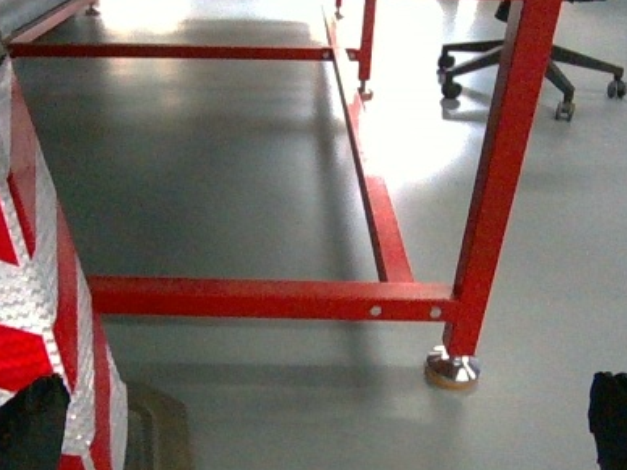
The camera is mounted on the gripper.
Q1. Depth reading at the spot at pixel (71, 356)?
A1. About 53 centimeters

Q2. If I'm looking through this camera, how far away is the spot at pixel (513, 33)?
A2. About 68 centimeters

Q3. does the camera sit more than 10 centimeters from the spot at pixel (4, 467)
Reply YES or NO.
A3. NO

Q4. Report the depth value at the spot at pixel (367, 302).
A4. About 84 centimeters

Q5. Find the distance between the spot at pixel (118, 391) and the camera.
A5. About 67 centimeters

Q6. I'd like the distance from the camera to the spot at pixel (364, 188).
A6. About 113 centimeters

